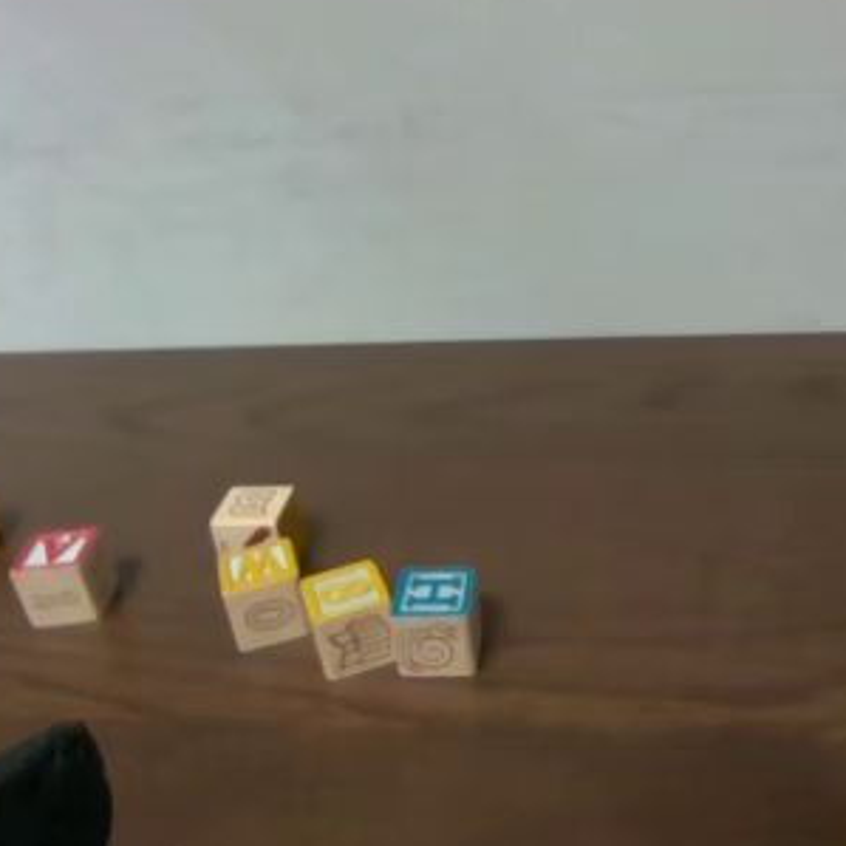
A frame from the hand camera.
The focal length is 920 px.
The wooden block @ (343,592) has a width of 2.9 cm.
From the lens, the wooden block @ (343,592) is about 34.5 cm away.
